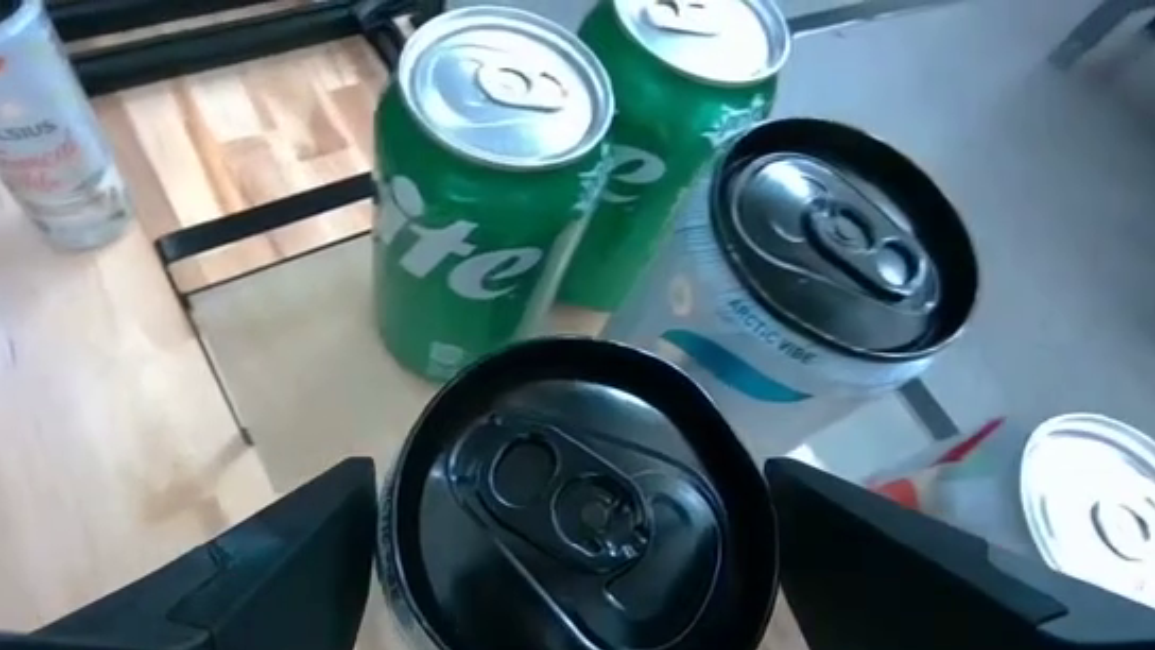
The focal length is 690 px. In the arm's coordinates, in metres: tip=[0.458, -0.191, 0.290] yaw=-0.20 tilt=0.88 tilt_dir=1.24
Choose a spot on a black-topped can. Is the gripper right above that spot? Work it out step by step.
Black-topped can: at (580, 534)
Spot straight below the gripper: (589, 494)
Error right in the picture ≈ -0.006 m
Error up in the picture ≈ -0.011 m
Picture right, in the arm's axes = (cos(yaw), sin(yaw)) = (cos(-0.20), sin(-0.20)) = (0.980, -0.199)
Picture up, in the arm's axes = (-sin(yaw), cos(yaw)) = (0.199, 0.980)
Move = error right · picture right + error up · picture up = -0.006 · (0.980, -0.199) + (-0.011) · (0.199, 0.980) = (-0.008, -0.010) m
Target = tip + move = (0.458, -0.191) + (-0.008, -0.010) = (0.450, -0.201) m
Length of the move = √((-0.008)² + (-0.010)²) = 0.013 m
Lined up (within 0.02 m)? 0.013 < 0.02, so yes
